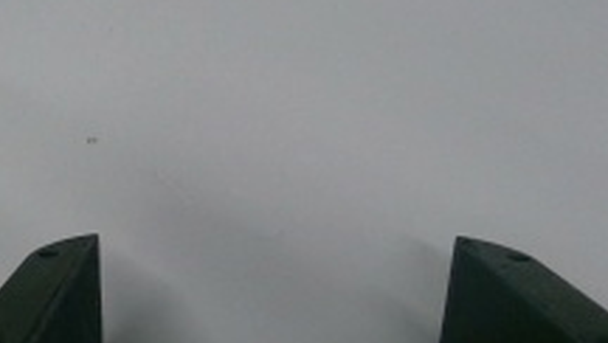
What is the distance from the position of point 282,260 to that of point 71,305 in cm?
4.9

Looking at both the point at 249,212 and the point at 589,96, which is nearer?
the point at 249,212

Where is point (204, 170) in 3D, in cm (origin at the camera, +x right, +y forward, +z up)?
(-2.1, 12.4, 0.0)

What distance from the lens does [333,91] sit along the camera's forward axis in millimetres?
141

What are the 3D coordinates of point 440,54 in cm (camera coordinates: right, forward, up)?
(3.1, 15.0, 2.6)

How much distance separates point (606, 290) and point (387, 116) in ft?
0.18

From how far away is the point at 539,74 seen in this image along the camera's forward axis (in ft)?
0.49

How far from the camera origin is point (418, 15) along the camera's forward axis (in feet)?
0.52

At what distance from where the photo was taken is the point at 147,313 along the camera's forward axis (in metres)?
0.10

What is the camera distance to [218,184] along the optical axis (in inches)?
4.82

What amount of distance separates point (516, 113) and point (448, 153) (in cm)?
2.0

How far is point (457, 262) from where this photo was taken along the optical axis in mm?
89

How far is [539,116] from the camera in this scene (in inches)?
5.60

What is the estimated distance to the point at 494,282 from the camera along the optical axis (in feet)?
0.26

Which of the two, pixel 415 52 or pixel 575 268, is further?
pixel 415 52

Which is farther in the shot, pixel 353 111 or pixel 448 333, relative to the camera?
pixel 353 111

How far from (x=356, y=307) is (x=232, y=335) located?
0.02m

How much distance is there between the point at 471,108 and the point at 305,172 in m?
0.04

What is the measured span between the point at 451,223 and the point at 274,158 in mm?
37

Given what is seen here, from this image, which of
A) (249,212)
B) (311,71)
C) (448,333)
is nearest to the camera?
(448,333)

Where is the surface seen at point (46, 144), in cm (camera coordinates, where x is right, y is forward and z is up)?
(-5.4, 12.4, 0.6)

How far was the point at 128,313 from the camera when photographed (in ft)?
0.34

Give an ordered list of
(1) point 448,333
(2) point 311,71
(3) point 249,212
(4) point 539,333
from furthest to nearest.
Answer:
1. (2) point 311,71
2. (3) point 249,212
3. (1) point 448,333
4. (4) point 539,333
